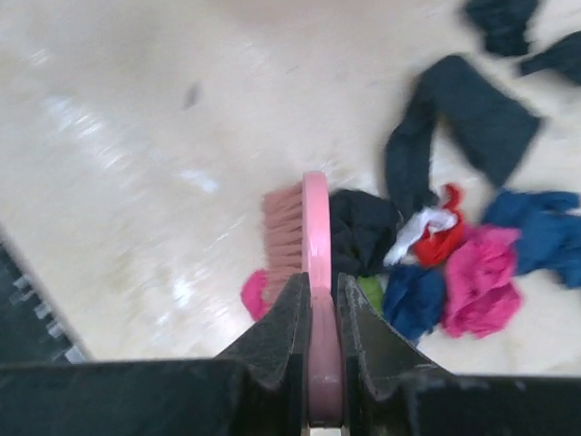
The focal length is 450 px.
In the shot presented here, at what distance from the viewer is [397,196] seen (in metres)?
0.274

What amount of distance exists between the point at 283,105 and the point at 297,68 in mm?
24

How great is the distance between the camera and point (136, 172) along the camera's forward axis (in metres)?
0.282

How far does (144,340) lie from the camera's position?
29.0 cm

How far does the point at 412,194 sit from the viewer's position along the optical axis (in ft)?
0.891

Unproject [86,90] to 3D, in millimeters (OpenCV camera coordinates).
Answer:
(-120, -75, 279)

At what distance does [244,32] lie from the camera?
0.276 meters

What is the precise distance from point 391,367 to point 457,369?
0.816 feet

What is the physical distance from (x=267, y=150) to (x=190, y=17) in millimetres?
90

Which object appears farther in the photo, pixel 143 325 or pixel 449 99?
pixel 143 325

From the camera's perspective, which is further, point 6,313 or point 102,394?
point 6,313

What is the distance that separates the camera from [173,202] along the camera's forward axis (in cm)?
28.4

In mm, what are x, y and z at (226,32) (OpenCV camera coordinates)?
(-37, -110, 276)

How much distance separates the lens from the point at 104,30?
27.6 centimetres

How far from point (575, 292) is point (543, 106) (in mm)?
126

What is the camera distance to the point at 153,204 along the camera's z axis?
284 mm

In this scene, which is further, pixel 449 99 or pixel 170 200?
pixel 170 200

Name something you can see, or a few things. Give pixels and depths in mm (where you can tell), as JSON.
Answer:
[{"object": "paper scraps", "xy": [475, 268], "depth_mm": 254}, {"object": "pink brush", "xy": [311, 216]}]
